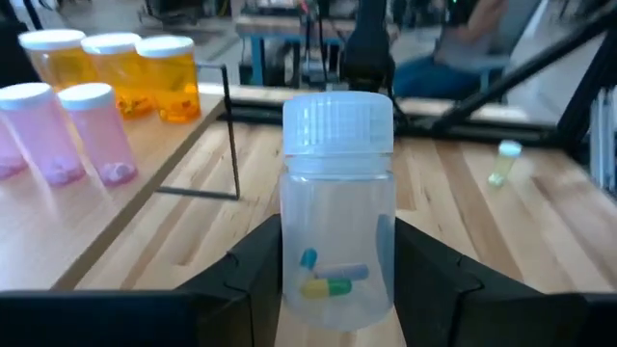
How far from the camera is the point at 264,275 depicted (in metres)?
0.07

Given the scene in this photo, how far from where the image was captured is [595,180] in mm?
477

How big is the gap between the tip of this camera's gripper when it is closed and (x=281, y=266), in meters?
0.03

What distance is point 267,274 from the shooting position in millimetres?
69

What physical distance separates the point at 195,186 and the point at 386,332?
31.0 centimetres

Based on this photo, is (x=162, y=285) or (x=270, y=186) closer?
(x=162, y=285)

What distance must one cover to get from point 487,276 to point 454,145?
0.54 metres

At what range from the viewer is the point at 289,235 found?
0.306ft

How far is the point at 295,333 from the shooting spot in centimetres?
27.6

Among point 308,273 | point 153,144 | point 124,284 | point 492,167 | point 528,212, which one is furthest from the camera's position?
point 492,167

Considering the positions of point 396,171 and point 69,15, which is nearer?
point 396,171

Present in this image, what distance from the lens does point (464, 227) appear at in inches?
15.29

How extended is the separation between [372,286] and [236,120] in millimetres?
559

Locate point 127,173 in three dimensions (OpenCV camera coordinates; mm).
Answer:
(-124, -2, 211)

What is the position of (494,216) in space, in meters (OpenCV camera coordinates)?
(0.241, 0.053, 0.406)

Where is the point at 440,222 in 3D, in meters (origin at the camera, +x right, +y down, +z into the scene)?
(0.165, 0.059, 0.395)

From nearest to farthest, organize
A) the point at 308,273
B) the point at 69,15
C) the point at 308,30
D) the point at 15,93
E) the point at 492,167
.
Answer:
1. the point at 308,273
2. the point at 15,93
3. the point at 492,167
4. the point at 308,30
5. the point at 69,15

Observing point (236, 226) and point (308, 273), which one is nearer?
point (308, 273)

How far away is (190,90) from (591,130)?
595mm

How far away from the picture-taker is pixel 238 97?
0.66 metres

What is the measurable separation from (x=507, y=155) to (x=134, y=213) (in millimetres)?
454

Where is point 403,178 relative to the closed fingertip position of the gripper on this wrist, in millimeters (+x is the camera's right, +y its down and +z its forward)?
(130, -15, 360)

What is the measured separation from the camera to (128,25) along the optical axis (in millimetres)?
4542

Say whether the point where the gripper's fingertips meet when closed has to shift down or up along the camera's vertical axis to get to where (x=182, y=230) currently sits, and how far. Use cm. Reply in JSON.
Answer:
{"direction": "down", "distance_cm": 4.6}

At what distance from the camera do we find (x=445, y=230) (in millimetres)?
383

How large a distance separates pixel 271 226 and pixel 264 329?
0.103ft

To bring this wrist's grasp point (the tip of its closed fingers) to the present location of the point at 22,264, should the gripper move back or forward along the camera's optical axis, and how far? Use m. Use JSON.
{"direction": "forward", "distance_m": 0.046}
